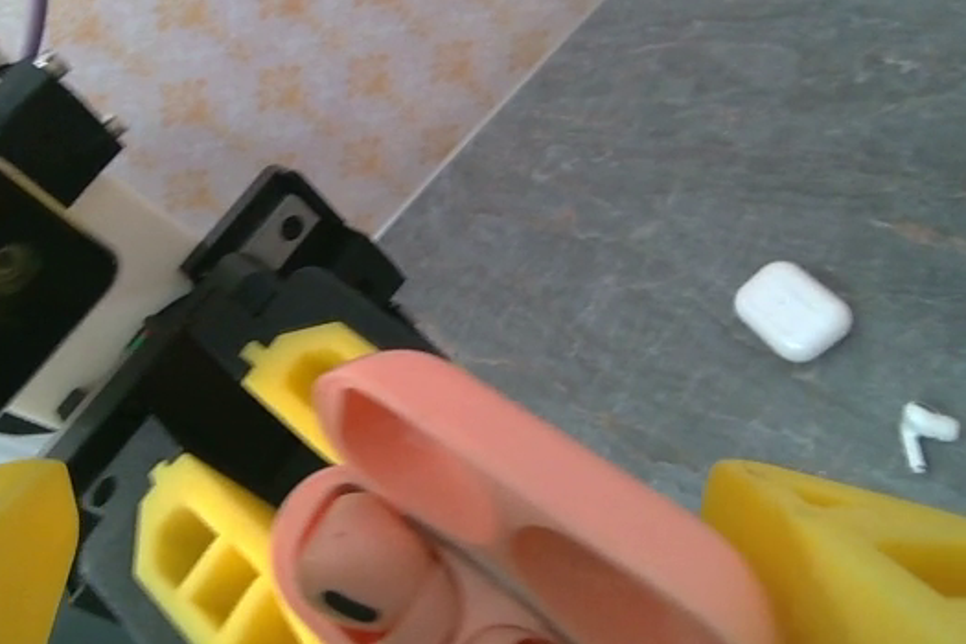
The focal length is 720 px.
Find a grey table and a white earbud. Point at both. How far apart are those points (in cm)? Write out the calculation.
Grey table: at (746, 63), depth ≈ 54.6 cm
White earbud: at (930, 427), depth ≈ 34.1 cm
Offset across the image ≈ 22.0 cm
Depth offset = 54.6 - 34.1 = 20.5 cm
Distance = √(offset across the image² + depth offset²) = √(22.0² + 20.5²) = 30.1 cm
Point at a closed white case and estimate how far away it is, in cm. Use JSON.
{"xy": [793, 310], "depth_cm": 40.4}
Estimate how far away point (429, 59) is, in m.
0.771
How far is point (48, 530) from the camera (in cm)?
8.5
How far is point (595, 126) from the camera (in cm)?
62.2
